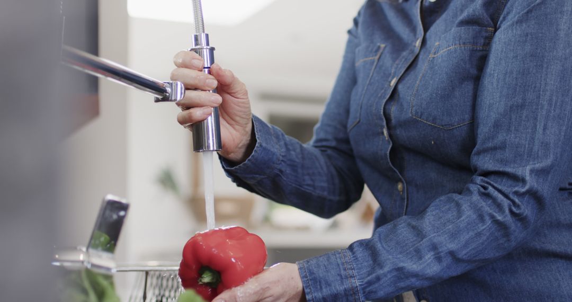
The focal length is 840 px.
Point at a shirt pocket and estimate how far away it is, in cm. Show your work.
Pixel: (451, 78)
Edge pixels: (430, 124), (475, 27)
Span in the image = √((475 - 430)² + (124 - 27)²) = 107 px
Physical span ≈ 12.3 cm
Distance = focal length × physical span / span in the image = 840 × 12.3 / 107 = 96.6 cm
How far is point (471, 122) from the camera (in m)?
0.951
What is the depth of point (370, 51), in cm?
112.3
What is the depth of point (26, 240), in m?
0.538
